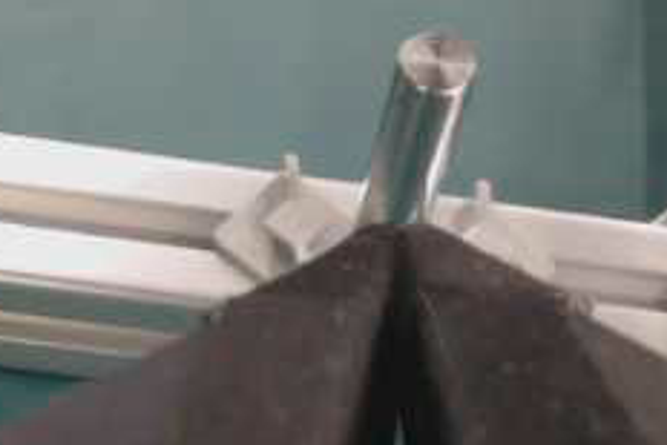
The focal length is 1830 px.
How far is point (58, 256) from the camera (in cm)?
30.0
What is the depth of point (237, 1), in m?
0.375
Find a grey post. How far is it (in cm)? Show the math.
Position in the image: (421, 119)
Edge pixels: (381, 122), (451, 141)
Apparent span = sqrt((451 - 381)^2 + (141 - 122)^2) = 73 px
True span ≈ 1.1 cm
Distance from the camera = focal length * true span / apparent span = 1830 * 1.1 / 73 = 27.6 cm
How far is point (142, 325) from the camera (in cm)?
30.6
